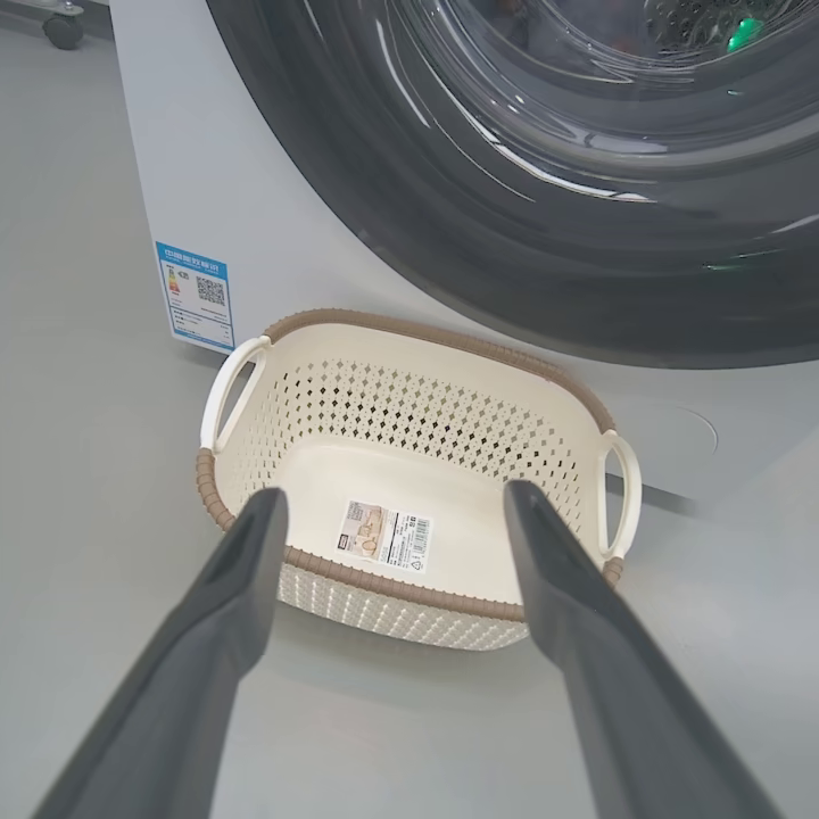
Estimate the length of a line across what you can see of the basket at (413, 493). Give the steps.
True size ≈ 22.9 cm
Opposite edges: (377, 633), (456, 334)
Size in pixels = √((456 - 377)² + (633 - 334)²) = 309 px
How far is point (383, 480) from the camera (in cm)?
50.7
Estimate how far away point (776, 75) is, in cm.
29.3
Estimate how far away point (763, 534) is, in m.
0.559
